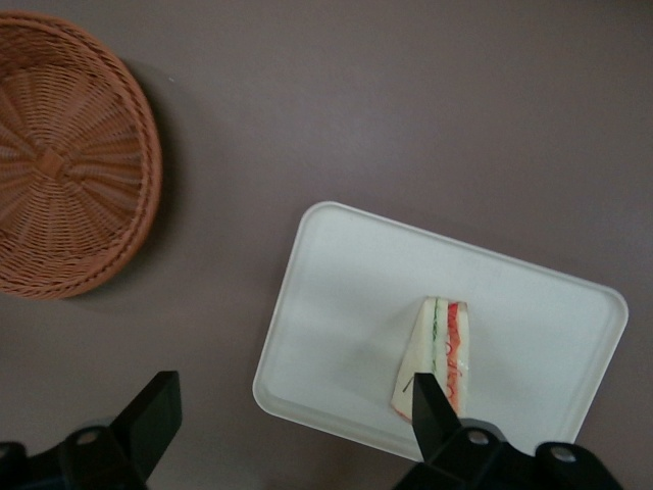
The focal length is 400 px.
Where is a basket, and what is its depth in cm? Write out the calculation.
Location: (80, 150)
Opposite edges: (80, 30), (80, 292)
Apparent size = 292 - 30 = 262 px
Actual size ≈ 26.3 cm
Depth = focal length · actual size / apparent size = 400 · 26.3 / 262 = 40.2 cm
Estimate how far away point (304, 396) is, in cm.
47.8
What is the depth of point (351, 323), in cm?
46.2
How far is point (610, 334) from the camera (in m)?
0.44
